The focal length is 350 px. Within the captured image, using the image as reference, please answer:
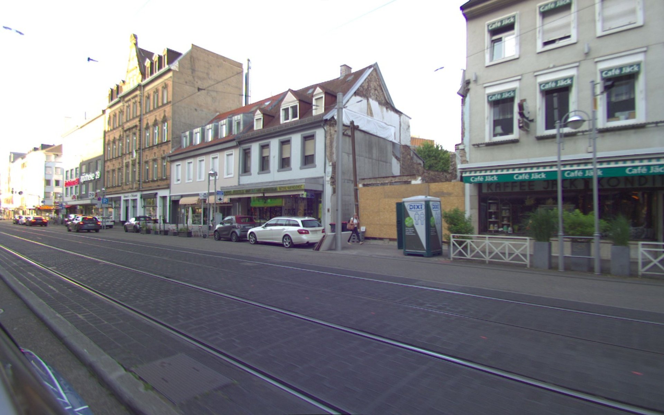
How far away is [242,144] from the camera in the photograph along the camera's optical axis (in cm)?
2713

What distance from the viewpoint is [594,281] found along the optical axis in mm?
8546

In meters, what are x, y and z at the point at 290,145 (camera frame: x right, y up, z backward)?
(-2.46, 4.02, -23.48)

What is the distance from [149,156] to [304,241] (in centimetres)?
3081

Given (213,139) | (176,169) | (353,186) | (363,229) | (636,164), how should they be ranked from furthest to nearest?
(176,169), (213,139), (353,186), (363,229), (636,164)

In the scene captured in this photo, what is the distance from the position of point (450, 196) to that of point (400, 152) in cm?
1233

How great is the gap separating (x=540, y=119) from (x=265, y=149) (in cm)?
1773

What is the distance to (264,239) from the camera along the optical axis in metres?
18.1

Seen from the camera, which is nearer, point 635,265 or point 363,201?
point 635,265

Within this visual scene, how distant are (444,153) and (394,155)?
13.0 m

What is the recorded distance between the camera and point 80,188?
189 ft

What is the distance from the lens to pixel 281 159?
24.3 meters

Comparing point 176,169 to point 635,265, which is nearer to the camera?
point 635,265

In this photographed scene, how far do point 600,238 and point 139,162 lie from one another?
43.3m

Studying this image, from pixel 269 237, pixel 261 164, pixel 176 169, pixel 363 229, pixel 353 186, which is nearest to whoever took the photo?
pixel 269 237

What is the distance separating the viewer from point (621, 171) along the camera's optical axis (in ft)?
35.4

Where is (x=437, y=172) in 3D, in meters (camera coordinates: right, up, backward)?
(10.18, 3.04, -31.71)

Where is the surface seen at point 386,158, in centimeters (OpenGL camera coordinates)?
(437, 346, -2543)

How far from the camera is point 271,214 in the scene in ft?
81.0

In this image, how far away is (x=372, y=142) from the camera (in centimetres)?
2408

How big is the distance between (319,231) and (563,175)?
10.2 m

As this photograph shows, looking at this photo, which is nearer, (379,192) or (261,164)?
(379,192)

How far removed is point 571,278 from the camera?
8905 millimetres
